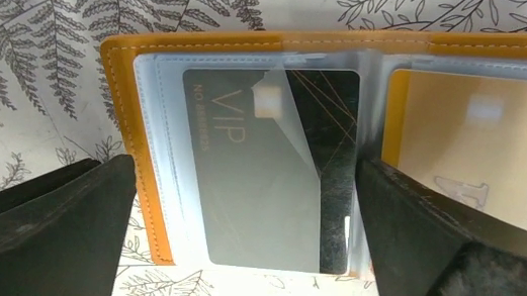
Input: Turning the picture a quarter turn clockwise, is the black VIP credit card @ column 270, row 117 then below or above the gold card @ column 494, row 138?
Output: Above
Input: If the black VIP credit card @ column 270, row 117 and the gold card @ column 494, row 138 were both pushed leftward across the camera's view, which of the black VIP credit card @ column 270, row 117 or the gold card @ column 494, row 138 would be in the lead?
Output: The black VIP credit card
